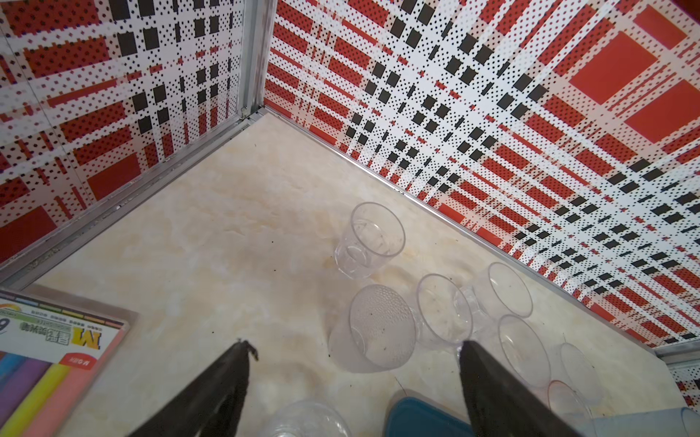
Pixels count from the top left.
The gripper's remaining advance to be level with the dark teal tray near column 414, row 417 is 4 in.
The lateral shift required before the jaws line up with the dark teal tray is 3 in to the right.
For the fingers to point right at the dark teal tray, the wrist-cam view says move down.
